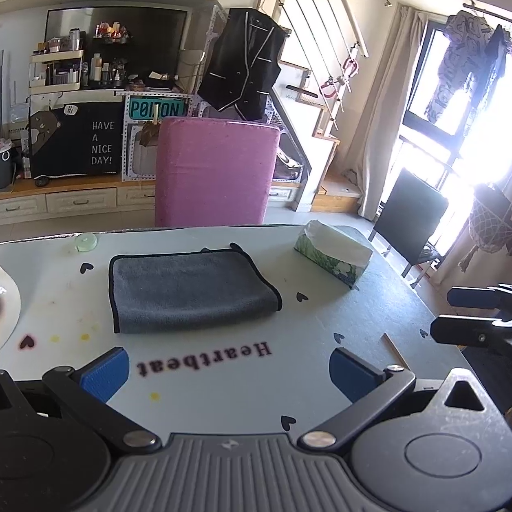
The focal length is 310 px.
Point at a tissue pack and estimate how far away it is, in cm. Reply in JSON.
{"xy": [331, 253], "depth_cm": 65.4}
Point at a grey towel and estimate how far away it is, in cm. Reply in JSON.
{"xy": [189, 289], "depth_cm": 55.3}
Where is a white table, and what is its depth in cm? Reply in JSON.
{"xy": [331, 308], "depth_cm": 60.6}
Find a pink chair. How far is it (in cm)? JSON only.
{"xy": [215, 170], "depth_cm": 172.0}
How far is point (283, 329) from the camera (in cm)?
54.2
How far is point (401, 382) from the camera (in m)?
0.083
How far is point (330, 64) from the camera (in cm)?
163.2
